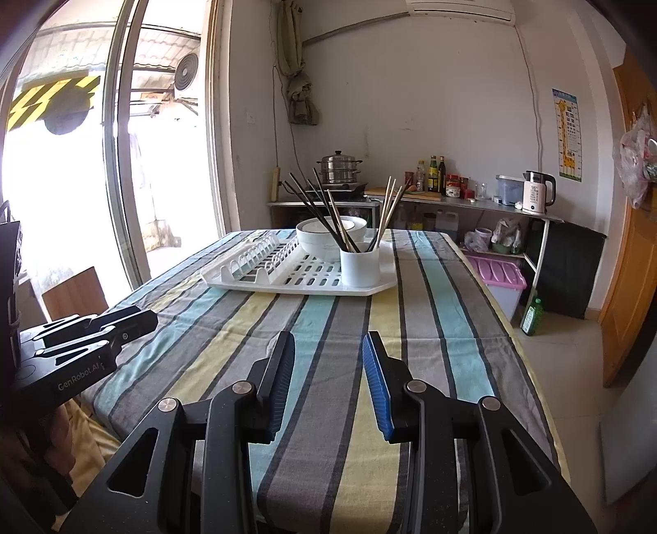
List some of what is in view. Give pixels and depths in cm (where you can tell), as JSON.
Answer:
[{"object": "purple-lidded bin", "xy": [498, 278], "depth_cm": 121.2}, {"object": "bowl", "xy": [323, 235]}, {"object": "slotted white plastic rack", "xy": [304, 275], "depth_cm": 49.1}]

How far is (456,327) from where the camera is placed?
0.315m

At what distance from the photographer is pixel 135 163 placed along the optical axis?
197.4cm

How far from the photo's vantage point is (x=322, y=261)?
1.799 feet

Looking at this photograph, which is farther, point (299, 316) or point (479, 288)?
point (479, 288)

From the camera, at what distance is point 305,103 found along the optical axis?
5.240 feet

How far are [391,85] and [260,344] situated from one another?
189.7cm

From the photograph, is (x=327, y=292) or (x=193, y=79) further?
(x=193, y=79)

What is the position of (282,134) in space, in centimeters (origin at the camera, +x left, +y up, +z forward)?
(31.2, 100.5, 158.5)

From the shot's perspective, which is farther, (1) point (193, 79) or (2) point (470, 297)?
(1) point (193, 79)

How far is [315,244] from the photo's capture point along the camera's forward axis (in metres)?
0.502

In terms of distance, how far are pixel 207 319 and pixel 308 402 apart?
0.225m

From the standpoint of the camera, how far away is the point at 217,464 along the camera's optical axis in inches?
1.80

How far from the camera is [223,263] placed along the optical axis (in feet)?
1.822

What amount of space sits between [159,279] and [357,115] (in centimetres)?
171.7

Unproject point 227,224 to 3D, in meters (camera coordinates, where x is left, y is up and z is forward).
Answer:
(0.601, 0.315, 1.438)

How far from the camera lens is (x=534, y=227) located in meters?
1.255

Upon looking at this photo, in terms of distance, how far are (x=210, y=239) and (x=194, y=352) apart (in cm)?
141.5
